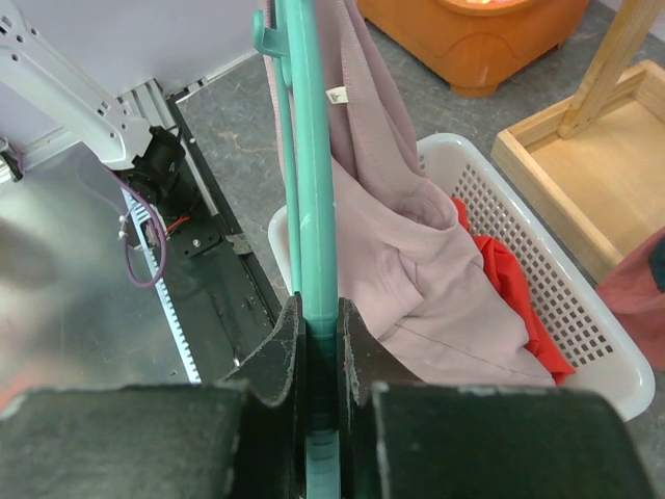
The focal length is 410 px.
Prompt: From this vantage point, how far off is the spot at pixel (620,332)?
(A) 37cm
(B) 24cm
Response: A

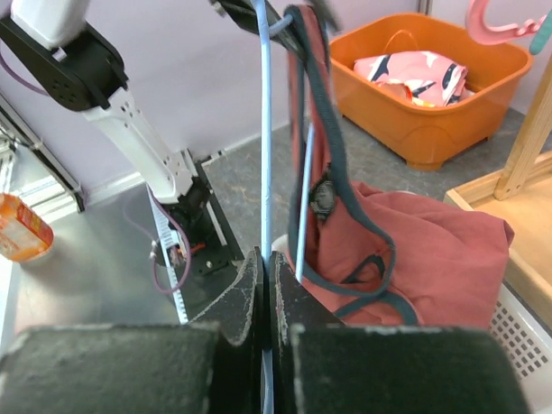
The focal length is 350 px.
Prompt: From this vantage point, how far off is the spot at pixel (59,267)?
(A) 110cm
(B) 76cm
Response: B

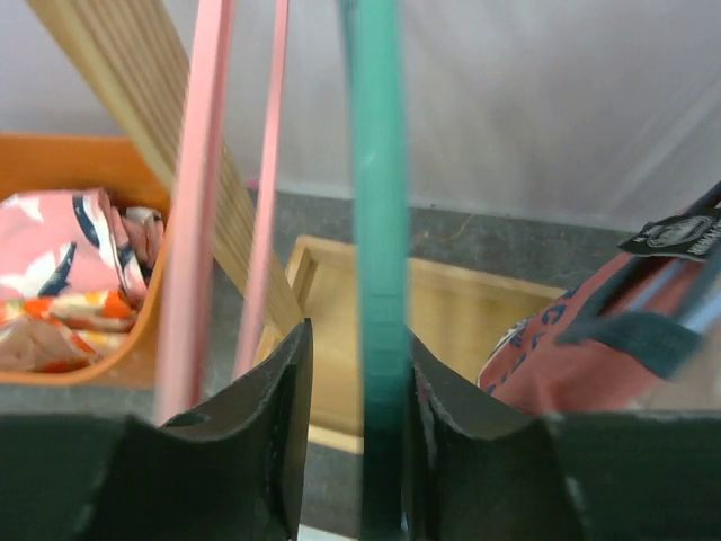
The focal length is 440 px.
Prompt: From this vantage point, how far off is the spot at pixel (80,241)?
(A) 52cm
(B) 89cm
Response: A

